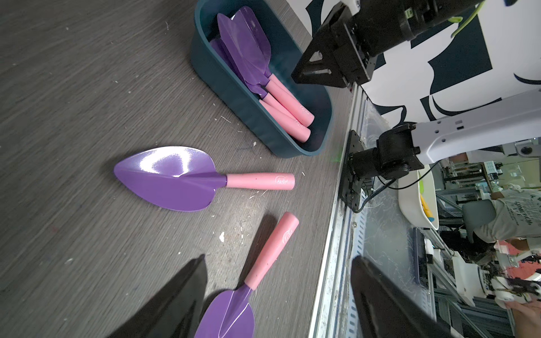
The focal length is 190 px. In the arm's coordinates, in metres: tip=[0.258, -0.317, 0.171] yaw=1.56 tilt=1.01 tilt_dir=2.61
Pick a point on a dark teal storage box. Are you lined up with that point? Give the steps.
Dark teal storage box: at (211, 68)
Going straight down, the gripper lands at: (188, 252)
Gap right in the picture: about -0.015 m (as if seen from straight overhead; perspective puts the point's pixel right of the landing spot)
Gap up in the picture: about 0.203 m
Picture right, in the arm's axes = (cos(yaw), sin(yaw)) = (cos(1.56), sin(1.56)) = (0.011, 1.000)
Picture up, in the arm's axes = (-sin(yaw), cos(yaw)) = (-1.000, 0.011)
Move = gap right * picture right + gap up * picture up = -0.015 * (0.011, 1.000) + 0.203 * (-1.000, 0.011) = (-0.203, -0.013) m
Target = tip + move = (0.258, -0.317) + (-0.203, -0.013) = (0.055, -0.330) m
Length of the move = sqrt((-0.203)^2 + (-0.013)^2) = 0.203 m
Lined up (within 0.02 m)? 0.203 >= 0.02, so no
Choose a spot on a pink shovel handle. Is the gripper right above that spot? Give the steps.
Pink shovel handle: at (288, 223)
Going straight down, the gripper lands at: (188, 252)
Gap right in the picture: about 0.118 m
Gap up in the picture: about 0.032 m
Picture right, in the arm's axes = (cos(yaw), sin(yaw)) = (cos(1.56), sin(1.56)) = (0.011, 1.000)
Picture up, in the arm's axes = (-sin(yaw), cos(yaw)) = (-1.000, 0.011)
Move = gap right * picture right + gap up * picture up = 0.118 * (0.011, 1.000) + 0.032 * (-1.000, 0.011) = (-0.031, 0.118) m
Target = tip + move = (0.258, -0.317) + (-0.031, 0.118) = (0.227, -0.199) m
Length of the move = sqrt((-0.031)^2 + 0.118^2) = 0.122 m
Lined up (within 0.02 m)? 0.122 >= 0.02, so no
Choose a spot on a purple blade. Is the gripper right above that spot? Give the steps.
Purple blade: at (172, 176)
Going straight down, the gripper lands at: (188, 252)
Gap right in the picture: about -0.032 m
Gap up in the picture: about 0.074 m
Picture right, in the arm's axes = (cos(yaw), sin(yaw)) = (cos(1.56), sin(1.56)) = (0.011, 1.000)
Picture up, in the arm's axes = (-sin(yaw), cos(yaw)) = (-1.000, 0.011)
Move = gap right * picture right + gap up * picture up = -0.032 * (0.011, 1.000) + 0.074 * (-1.000, 0.011) = (-0.074, -0.031) m
Target = tip + move = (0.258, -0.317) + (-0.074, -0.031) = (0.184, -0.348) m
Length of the move = sqrt((-0.074)^2 + (-0.031)^2) = 0.080 m
Lined up (within 0.02 m)? 0.080 >= 0.02, so no
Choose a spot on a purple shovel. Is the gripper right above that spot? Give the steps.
Purple shovel: at (228, 320)
Going straight down, the gripper lands at: (188, 252)
Gap right in the picture: about 0.053 m
Gap up in the picture: about -0.068 m
Picture right, in the arm's axes = (cos(yaw), sin(yaw)) = (cos(1.56), sin(1.56)) = (0.011, 1.000)
Picture up, in the arm's axes = (-sin(yaw), cos(yaw)) = (-1.000, 0.011)
Move = gap right * picture right + gap up * picture up = 0.053 * (0.011, 1.000) + (-0.068) * (-1.000, 0.011) = (0.069, 0.052) m
Target = tip + move = (0.258, -0.317) + (0.069, 0.052) = (0.327, -0.265) m
Length of the move = sqrt(0.069^2 + 0.052^2) = 0.086 m
Lined up (within 0.02 m)? 0.086 >= 0.02, so no
